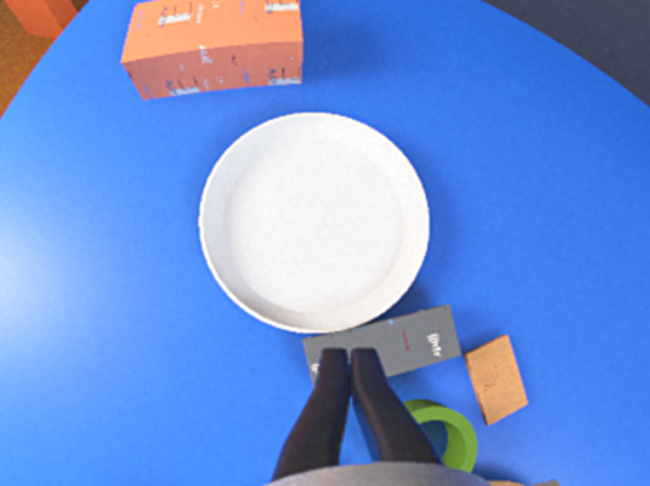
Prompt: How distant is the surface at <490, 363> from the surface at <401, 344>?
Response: 0.118 m

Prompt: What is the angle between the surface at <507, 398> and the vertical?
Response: 90 degrees

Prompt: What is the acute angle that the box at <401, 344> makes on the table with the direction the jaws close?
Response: 13 degrees

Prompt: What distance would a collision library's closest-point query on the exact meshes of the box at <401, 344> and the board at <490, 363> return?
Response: 0.017 m

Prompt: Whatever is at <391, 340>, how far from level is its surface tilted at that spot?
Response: 0 degrees

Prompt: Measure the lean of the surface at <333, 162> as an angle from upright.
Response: 90 degrees

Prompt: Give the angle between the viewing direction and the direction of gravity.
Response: 14 degrees

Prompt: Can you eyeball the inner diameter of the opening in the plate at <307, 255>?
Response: 0.232 m

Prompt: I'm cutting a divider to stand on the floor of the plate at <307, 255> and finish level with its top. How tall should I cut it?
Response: 0.023 m

